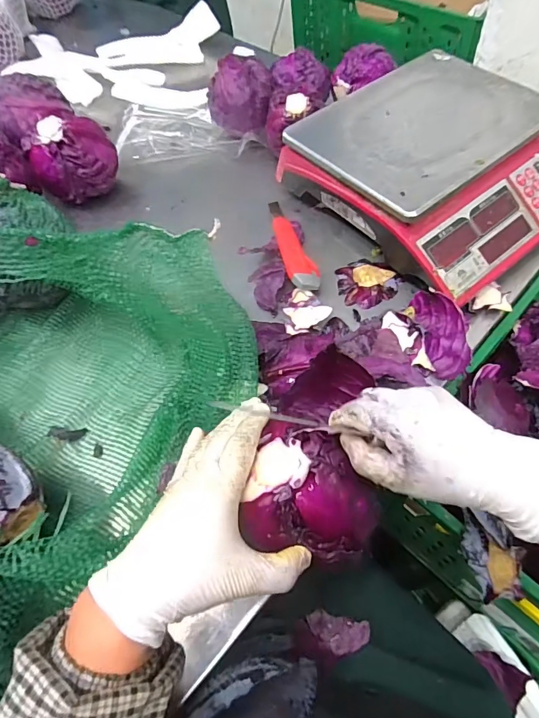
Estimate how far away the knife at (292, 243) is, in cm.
55.7
